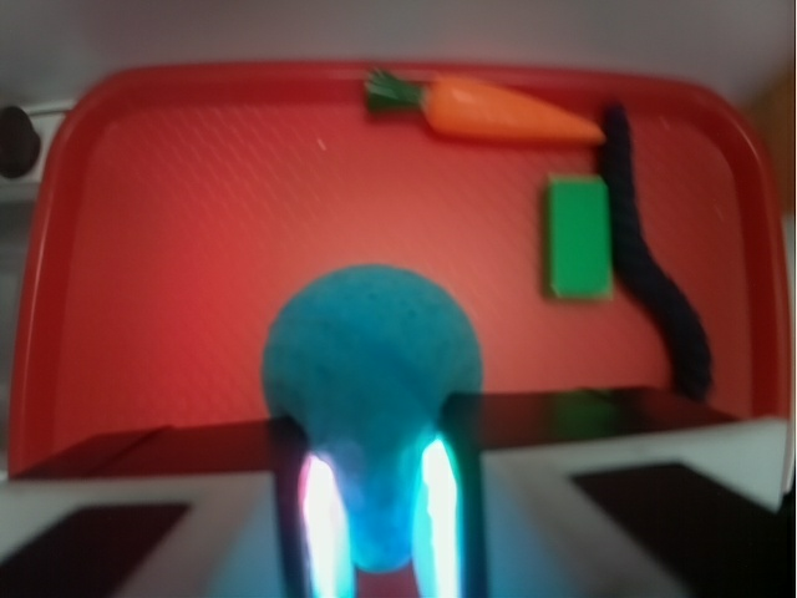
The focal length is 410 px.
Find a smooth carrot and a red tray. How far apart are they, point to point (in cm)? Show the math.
Smooth carrot: pixel (461, 106), depth ≈ 20.5 cm
Red tray: pixel (206, 189), depth ≈ 22.4 cm
Difference in the image plane ≈ 14.2 cm
Depth difference = 22.4 − 20.5 = 1.9 cm
Straight-line distance = √(difference in the image plane² + depth difference²) = √(14.2² + 1.9²) = 14.3 cm
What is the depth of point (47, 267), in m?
0.213
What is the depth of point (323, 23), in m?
0.196
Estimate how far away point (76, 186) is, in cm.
22.5
